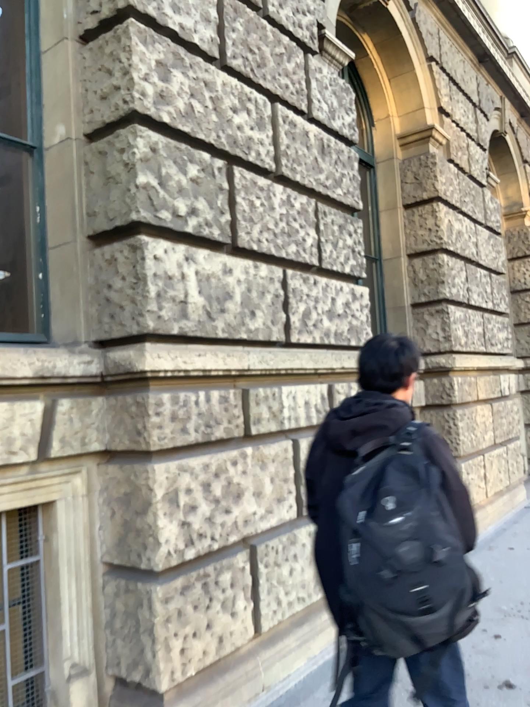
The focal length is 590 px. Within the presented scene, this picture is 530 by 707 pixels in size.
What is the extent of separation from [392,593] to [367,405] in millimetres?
563

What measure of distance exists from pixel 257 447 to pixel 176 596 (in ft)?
2.84

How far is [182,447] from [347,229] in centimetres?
219

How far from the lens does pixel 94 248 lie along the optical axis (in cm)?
281

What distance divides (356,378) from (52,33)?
7.83 ft

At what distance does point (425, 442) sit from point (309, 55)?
10.6ft

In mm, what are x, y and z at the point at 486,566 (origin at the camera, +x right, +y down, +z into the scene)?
(1781, 1767, 4770)

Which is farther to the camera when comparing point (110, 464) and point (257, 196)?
point (257, 196)

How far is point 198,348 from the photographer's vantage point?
2.90 metres

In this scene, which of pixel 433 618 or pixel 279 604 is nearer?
pixel 433 618

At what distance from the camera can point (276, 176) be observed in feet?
11.8

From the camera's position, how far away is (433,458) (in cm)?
179

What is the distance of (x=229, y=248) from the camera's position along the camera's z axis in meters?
3.13

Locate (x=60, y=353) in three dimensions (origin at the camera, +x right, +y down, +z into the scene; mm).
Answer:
(-878, 33, 2570)

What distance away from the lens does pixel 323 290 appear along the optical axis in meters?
3.88

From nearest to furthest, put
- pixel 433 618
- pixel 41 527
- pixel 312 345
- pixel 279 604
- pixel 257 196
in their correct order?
pixel 433 618 → pixel 41 527 → pixel 279 604 → pixel 257 196 → pixel 312 345

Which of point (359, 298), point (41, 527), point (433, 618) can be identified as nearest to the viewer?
point (433, 618)

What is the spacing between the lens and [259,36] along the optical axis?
3.58 m

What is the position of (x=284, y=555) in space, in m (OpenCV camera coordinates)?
(0.11, 1.15, 3.26)

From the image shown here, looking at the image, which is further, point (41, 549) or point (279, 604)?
point (279, 604)

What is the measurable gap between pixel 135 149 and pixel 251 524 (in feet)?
6.35

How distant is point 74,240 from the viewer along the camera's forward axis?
2.86 meters

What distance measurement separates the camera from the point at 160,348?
2.73m
